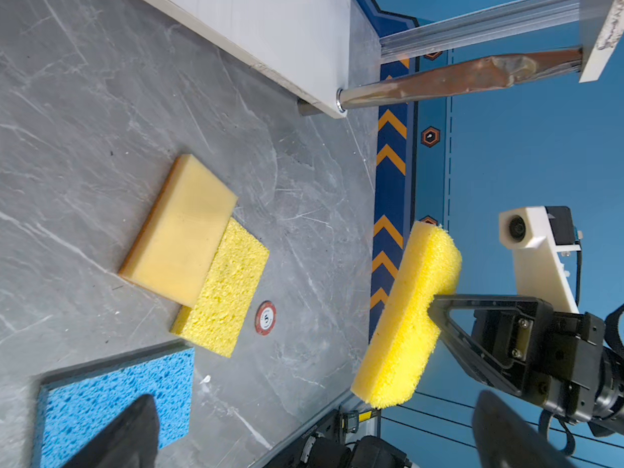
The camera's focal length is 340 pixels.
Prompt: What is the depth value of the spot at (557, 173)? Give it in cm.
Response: around 65.2 centimetres

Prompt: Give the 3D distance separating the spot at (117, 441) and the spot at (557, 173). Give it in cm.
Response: around 79.3 centimetres

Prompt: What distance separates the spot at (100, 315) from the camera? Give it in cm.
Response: around 27.0 centimetres

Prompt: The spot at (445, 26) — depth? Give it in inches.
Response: around 29.1 inches

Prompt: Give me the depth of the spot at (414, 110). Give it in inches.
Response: around 31.6 inches

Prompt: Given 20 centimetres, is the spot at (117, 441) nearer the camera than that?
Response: yes

